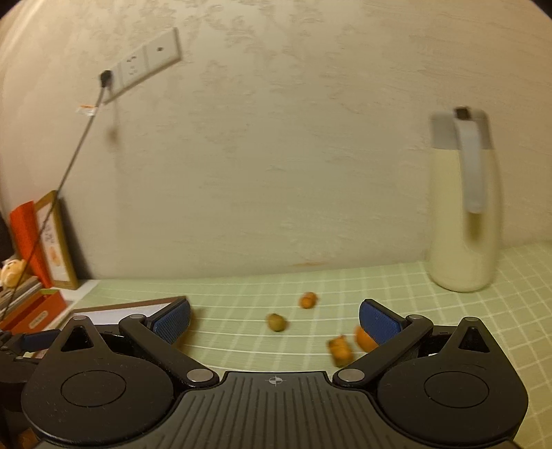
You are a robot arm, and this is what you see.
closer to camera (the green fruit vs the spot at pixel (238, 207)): the green fruit
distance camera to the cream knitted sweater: can't see any cream knitted sweater
